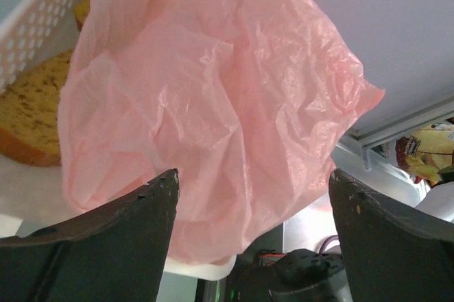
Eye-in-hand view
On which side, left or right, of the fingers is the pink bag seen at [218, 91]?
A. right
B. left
B
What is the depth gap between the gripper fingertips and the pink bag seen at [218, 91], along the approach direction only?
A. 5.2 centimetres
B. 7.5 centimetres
A
